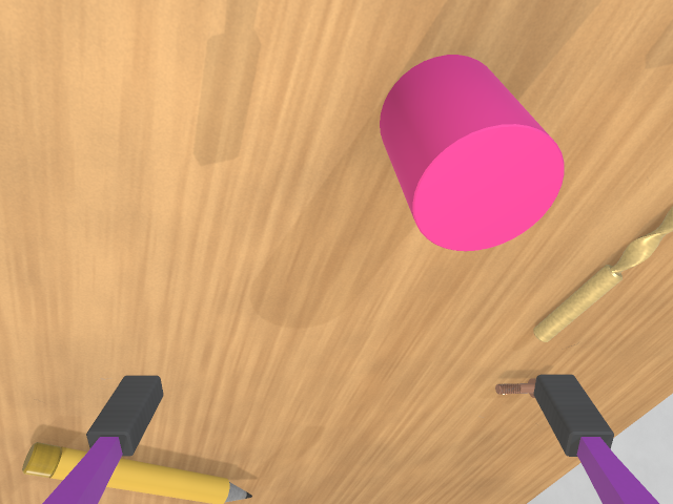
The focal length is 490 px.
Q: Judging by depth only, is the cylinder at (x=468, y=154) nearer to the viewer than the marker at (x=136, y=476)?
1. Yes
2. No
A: 1
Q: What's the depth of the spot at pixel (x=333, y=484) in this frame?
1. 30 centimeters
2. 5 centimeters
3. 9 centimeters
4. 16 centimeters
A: 1
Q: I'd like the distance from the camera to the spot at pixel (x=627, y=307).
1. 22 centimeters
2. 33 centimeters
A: 1
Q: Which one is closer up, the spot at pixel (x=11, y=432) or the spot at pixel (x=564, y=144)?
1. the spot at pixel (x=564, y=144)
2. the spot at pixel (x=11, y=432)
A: 1
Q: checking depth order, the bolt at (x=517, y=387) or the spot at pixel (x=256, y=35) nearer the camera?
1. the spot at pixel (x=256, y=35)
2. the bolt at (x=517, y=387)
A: 1
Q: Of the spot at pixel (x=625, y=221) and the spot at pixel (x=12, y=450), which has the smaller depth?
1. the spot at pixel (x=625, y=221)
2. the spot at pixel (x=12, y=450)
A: 1
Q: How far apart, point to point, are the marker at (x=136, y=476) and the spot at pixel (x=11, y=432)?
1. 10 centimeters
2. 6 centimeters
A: 2
